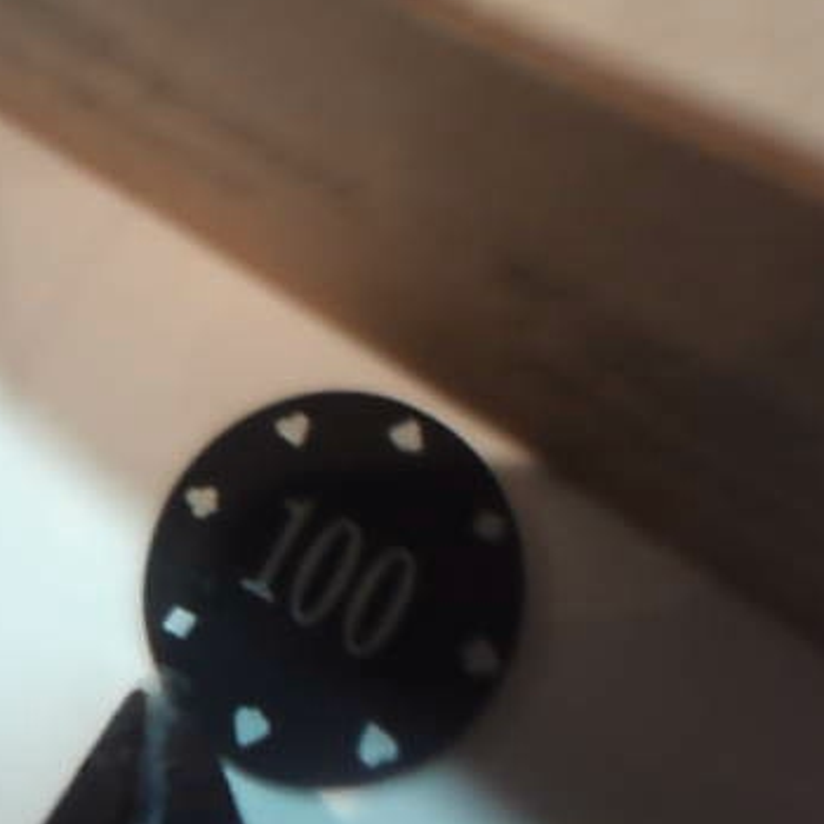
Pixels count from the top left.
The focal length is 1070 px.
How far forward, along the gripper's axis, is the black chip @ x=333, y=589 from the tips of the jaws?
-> 1.1 cm.
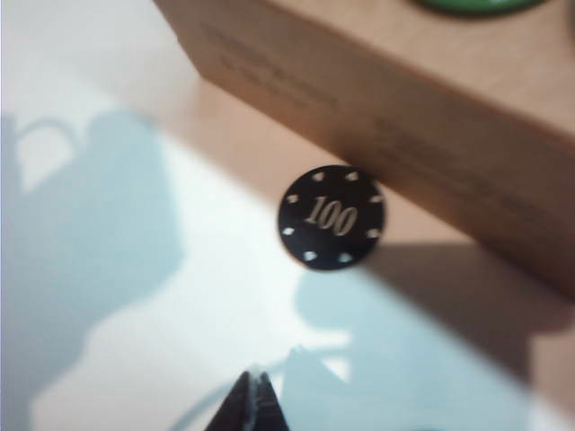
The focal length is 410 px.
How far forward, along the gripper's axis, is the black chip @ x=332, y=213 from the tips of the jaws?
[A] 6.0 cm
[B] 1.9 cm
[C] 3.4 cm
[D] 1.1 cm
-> A
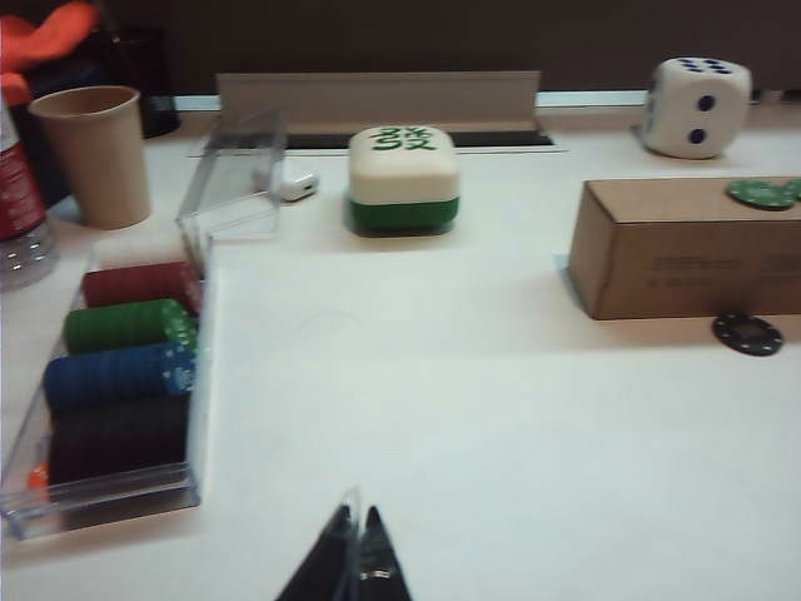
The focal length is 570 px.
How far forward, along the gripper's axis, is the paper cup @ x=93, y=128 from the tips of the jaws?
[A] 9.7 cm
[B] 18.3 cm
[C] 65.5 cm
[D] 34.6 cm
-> D
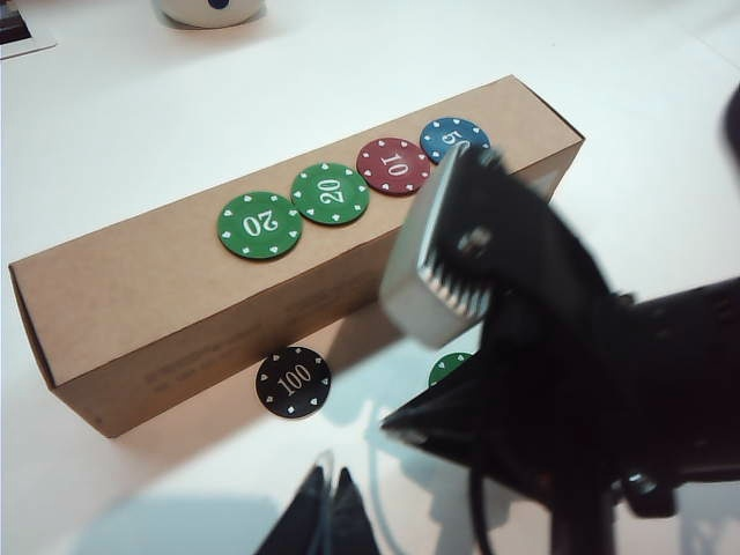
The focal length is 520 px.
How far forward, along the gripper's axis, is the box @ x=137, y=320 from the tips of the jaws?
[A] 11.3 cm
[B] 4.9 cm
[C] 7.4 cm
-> A
